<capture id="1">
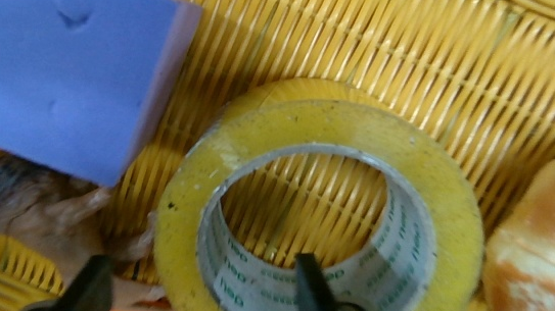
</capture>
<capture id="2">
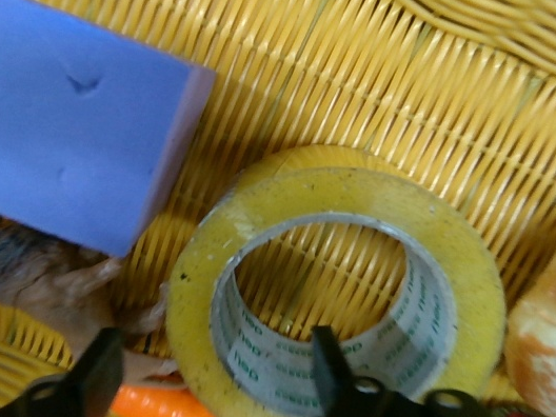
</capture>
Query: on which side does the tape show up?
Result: right
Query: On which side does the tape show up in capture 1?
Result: right
